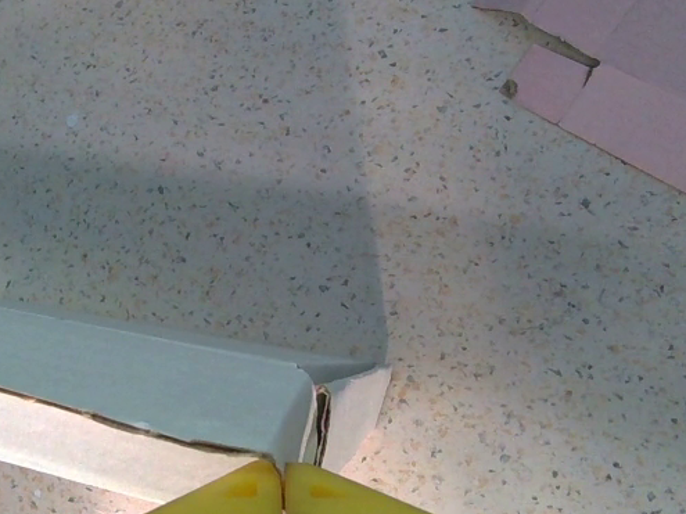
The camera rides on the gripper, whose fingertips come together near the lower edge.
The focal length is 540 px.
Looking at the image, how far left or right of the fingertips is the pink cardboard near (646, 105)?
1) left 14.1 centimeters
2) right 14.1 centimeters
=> 2
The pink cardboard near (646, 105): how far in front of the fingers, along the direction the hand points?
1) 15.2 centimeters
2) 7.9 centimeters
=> 1
